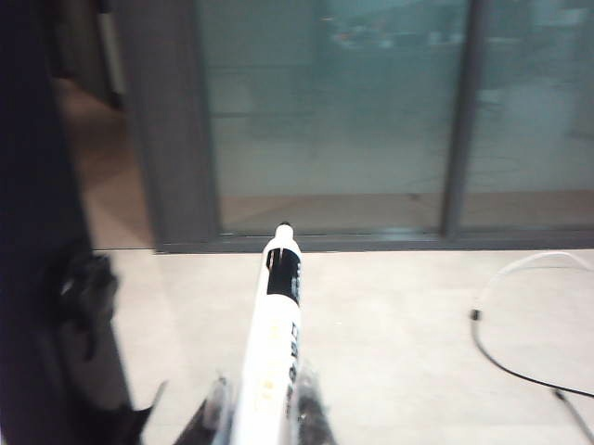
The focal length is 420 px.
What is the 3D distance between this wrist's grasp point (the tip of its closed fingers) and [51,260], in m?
0.07

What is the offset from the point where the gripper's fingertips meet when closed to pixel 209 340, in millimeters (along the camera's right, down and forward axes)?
(-294, 353, 1283)

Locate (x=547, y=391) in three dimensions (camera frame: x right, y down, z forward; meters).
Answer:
(0.700, 0.488, 1.211)

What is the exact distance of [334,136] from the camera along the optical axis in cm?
176.2

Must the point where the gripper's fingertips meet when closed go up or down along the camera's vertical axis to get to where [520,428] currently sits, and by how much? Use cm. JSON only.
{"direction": "down", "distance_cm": 50.5}

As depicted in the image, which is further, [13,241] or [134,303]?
[134,303]

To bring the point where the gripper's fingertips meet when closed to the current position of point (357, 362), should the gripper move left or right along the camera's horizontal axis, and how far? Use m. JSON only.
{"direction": "right", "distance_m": 0.184}

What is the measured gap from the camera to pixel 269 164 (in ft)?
5.98

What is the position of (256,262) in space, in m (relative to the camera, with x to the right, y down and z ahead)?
(-0.200, 0.182, 1.842)

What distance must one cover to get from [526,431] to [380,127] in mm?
1165

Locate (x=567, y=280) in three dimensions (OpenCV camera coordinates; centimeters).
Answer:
(107.9, 24.1, 172.5)

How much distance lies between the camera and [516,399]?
1.19 m

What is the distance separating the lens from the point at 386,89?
1.68 meters

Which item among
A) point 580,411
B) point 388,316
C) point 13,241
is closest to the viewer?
point 13,241

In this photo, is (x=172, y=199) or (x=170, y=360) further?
(x=172, y=199)

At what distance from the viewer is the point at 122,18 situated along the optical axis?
149.6cm

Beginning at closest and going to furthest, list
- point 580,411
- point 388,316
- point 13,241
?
point 13,241 < point 580,411 < point 388,316

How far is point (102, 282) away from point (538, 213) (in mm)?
2095

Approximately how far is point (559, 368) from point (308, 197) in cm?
111.0

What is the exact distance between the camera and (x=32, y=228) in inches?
4.34

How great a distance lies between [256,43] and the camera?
160.5cm

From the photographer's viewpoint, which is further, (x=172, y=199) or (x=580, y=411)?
(x=172, y=199)

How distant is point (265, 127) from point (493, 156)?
0.96 meters

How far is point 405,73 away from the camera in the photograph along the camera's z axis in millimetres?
1649

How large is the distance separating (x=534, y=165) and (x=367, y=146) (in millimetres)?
716

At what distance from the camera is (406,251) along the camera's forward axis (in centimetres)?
196.5

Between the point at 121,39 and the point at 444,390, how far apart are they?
1.59 m
